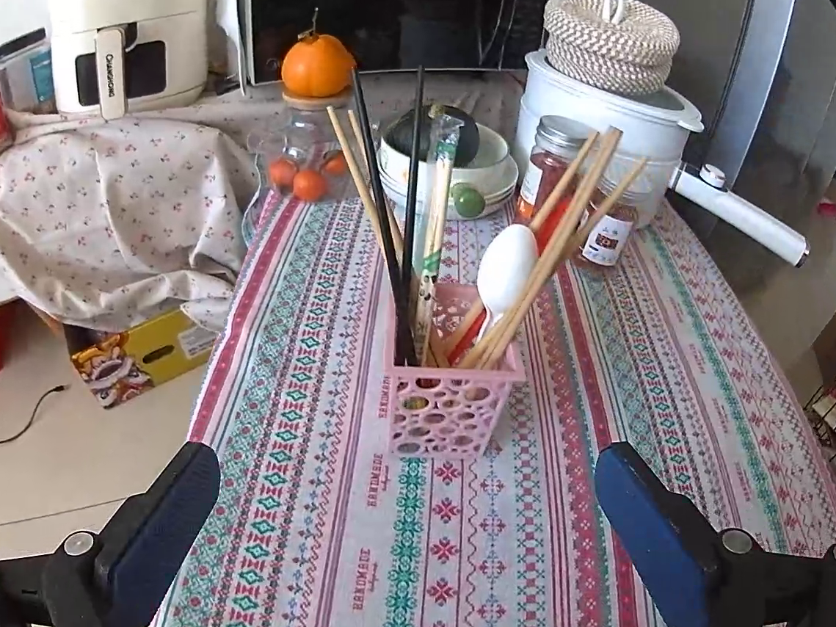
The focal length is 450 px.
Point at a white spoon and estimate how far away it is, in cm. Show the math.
Pixel: (506, 272)
Endpoints: (477, 272), (523, 292)
Apparent size = sqrt((523 - 477)^2 + (292 - 272)^2) = 50 px
Actual size ≈ 2.9 cm
Distance = focal length * actual size / apparent size = 450 * 2.9 / 50 = 26.1 cm
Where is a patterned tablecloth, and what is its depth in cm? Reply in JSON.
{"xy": [483, 593], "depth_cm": 23.7}
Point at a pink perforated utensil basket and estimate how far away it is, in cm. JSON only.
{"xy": [451, 406], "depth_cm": 26.3}
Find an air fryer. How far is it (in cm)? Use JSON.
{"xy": [127, 20], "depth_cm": 38.4}
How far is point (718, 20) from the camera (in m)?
0.45
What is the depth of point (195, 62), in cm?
50.1
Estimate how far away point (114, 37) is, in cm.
35.7
